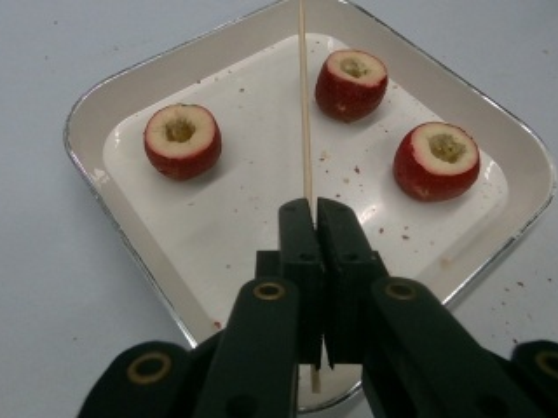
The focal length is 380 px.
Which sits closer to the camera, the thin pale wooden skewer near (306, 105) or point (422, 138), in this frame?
I'd say point (422, 138).
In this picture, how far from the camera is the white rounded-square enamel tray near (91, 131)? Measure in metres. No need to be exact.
Somewhere near 0.15 m.
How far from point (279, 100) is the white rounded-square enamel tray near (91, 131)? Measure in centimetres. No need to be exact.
About 8 cm.
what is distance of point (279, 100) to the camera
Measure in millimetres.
176 mm or so.
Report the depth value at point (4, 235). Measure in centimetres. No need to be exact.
Maybe 14 cm.
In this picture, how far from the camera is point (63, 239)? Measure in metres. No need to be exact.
I'd say 0.14 m.
